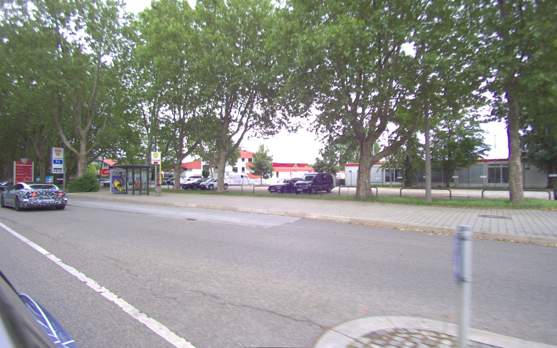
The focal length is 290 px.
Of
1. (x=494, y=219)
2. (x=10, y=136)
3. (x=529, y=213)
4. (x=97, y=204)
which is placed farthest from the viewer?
(x=10, y=136)

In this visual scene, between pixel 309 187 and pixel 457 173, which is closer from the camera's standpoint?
pixel 309 187

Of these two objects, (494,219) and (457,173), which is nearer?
(494,219)

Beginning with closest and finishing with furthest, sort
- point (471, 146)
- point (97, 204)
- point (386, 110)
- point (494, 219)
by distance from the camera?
1. point (494, 219)
2. point (97, 204)
3. point (386, 110)
4. point (471, 146)

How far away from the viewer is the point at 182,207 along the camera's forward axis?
15322 millimetres

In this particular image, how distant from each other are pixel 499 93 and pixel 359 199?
872 centimetres

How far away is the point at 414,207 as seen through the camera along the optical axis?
13173mm

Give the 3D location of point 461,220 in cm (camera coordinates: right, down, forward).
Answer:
(620, 152, 958)

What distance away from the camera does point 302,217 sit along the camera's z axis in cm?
1144

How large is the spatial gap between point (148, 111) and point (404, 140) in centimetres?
3074

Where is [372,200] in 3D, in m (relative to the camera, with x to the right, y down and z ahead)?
(6.06, 1.65, 17.76)

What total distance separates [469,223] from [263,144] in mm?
44914

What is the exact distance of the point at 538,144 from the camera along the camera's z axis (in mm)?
28296

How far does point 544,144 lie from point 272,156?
3653 centimetres

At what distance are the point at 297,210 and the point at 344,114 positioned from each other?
749 centimetres

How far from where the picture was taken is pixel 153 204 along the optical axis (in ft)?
58.3

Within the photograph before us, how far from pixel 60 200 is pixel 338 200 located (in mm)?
14854

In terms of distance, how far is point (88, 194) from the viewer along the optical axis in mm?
25384

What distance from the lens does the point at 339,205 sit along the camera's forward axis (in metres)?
14.1

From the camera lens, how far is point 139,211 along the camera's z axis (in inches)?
557

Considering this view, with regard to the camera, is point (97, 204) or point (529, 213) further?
point (97, 204)

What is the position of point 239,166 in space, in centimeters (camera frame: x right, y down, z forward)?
(-939, -185, 7751)

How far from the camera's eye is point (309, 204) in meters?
14.5
